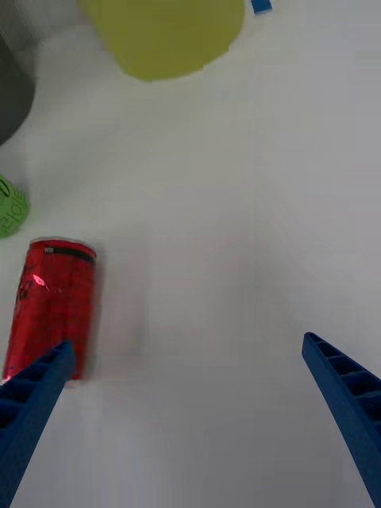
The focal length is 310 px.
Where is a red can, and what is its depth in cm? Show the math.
Location: (55, 294)
Opposite edges: (15, 307), (90, 318)
Size in pixels = sqrt((90 - 15)**2 + (318 - 307)**2) = 76 px
Real size ~ 5.1 cm
Depth = focal length * real size / size in pixels = 310 * 5.1 / 76 = 20.8 cm
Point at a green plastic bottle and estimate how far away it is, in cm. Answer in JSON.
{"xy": [13, 209], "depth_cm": 29.6}
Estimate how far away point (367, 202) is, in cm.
23.0
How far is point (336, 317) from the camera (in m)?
0.206
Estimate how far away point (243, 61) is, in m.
0.317
